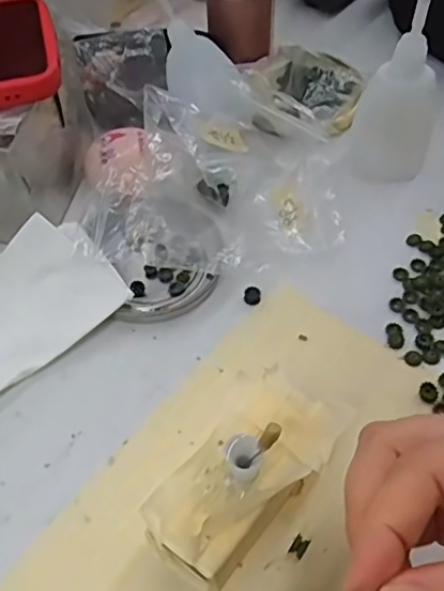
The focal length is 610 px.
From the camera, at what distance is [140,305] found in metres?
0.318

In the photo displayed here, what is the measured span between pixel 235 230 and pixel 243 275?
0.104 ft

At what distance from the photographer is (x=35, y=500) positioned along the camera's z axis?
0.849ft

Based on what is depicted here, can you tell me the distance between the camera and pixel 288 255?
32.8 centimetres

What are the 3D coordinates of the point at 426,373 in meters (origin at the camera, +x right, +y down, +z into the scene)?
(0.097, 0.037, 0.289)

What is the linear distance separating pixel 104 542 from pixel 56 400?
2.83 inches

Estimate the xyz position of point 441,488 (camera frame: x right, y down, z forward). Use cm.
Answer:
(6.2, 5.5, 17.0)

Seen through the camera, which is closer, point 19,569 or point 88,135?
point 19,569

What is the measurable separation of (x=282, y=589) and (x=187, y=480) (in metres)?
0.058

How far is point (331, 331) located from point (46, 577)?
0.169 metres

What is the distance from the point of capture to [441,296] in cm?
31.0

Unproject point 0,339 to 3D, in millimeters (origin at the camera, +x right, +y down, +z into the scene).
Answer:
(-107, 21, 297)

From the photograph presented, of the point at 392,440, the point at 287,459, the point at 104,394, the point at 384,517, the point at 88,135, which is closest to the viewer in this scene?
the point at 384,517

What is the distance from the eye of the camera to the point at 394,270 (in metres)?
0.323

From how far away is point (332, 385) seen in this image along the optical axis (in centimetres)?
29.0

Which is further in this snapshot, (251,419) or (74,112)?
(74,112)

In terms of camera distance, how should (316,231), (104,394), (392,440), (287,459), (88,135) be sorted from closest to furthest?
(392,440) → (287,459) → (104,394) → (316,231) → (88,135)

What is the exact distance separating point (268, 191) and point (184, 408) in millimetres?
143

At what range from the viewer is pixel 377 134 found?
1.170 feet

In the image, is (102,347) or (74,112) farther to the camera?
(74,112)

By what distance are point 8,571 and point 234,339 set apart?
14.1 cm

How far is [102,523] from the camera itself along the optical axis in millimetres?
252

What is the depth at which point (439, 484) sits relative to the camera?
0.556 ft
